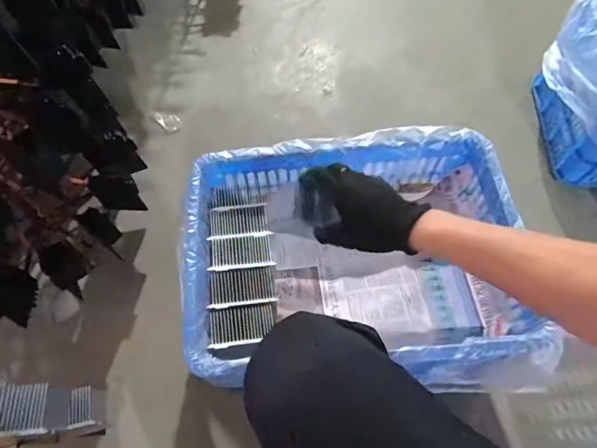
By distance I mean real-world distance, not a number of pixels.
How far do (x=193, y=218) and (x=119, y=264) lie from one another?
0.332m

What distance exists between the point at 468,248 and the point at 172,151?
0.807m

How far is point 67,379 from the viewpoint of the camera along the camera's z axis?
0.773 meters

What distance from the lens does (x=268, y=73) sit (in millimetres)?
1098

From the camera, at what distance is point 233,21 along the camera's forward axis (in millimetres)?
1215

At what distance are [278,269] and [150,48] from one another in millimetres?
866

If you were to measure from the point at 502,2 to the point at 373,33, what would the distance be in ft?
1.487

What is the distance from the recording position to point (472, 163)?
0.714m

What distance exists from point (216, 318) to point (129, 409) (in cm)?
30.9

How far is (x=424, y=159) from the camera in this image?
728mm

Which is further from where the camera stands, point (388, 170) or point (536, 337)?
point (388, 170)

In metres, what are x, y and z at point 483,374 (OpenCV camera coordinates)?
(0.251, 0.204, 0.579)

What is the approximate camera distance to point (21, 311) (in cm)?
73.2

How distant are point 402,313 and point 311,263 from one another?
170 millimetres

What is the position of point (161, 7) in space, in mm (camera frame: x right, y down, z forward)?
(-421, -665, 1248)

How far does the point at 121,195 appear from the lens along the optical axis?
2.579ft

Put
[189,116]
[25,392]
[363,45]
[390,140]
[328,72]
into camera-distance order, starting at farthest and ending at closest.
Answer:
[363,45], [328,72], [189,116], [390,140], [25,392]

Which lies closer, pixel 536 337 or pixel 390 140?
pixel 536 337

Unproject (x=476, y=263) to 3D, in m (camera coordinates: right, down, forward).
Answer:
(0.177, 0.040, 0.425)

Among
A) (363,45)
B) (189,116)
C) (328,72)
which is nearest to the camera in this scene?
(189,116)

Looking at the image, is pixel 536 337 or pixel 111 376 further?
pixel 111 376

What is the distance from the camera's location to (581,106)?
0.855m

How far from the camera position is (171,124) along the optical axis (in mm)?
1034
